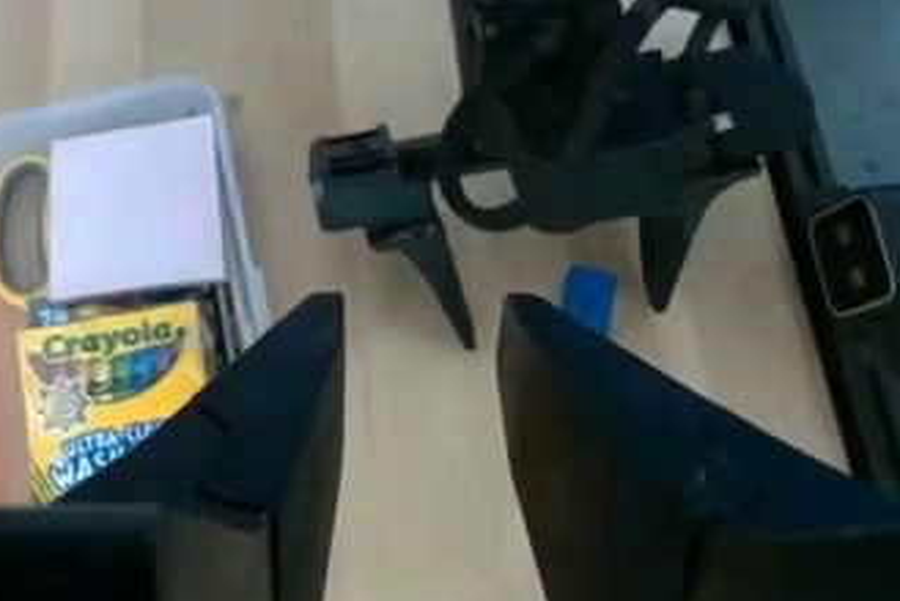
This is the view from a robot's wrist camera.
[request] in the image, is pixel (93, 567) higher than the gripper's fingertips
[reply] No.
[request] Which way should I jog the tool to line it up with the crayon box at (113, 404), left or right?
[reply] The crayon box at (113, 404)? left.
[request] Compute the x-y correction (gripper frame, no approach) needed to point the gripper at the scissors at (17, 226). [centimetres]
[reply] You'd move 15.7 cm left and 9.5 cm down.
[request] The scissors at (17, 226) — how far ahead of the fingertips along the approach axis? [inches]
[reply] 10.8 in ahead.
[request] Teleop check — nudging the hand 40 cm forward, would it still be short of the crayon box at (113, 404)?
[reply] No
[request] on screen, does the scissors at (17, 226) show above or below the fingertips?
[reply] The scissors at (17, 226) appears above the fingertips in the photo.
